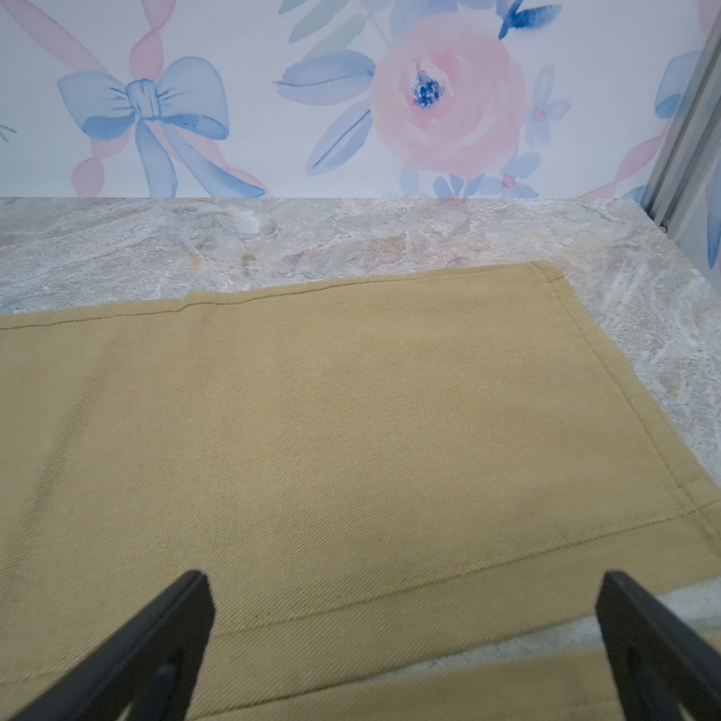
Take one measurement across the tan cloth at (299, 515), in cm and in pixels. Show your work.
Actual size ≈ 22.3 cm
Opposite edges: (277, 288), (317, 688)
Apparent size = √((317 − 277)² + (688 − 288)²) = 402 px
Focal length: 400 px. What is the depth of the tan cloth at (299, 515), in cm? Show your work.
Distance = focal length × actual size ÷ apparent size = 400 × 22.3 ÷ 402 = 22.2 cm
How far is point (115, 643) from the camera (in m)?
0.071
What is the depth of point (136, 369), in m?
0.239
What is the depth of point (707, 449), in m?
0.214
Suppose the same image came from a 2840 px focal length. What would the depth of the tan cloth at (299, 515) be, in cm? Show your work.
Distance = focal length × actual size ÷ apparent size = 2840 × 22.3 ÷ 402 = 157.5 cm
